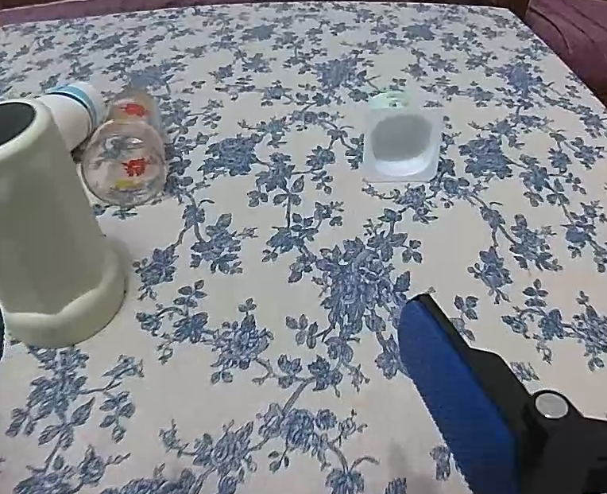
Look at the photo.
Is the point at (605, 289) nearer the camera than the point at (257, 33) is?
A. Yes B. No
A.
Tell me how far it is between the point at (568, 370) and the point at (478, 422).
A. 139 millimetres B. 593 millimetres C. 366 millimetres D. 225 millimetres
D.
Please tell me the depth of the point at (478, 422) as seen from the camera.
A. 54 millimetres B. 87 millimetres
B.
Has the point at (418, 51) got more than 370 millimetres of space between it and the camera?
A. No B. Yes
B.
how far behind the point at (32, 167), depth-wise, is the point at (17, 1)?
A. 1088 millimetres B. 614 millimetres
A.
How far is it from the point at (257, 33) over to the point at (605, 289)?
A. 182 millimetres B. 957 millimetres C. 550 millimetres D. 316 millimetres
C.
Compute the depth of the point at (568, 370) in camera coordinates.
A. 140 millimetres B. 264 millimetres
B.
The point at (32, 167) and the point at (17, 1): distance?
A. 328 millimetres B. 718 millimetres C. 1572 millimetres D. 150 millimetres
C.
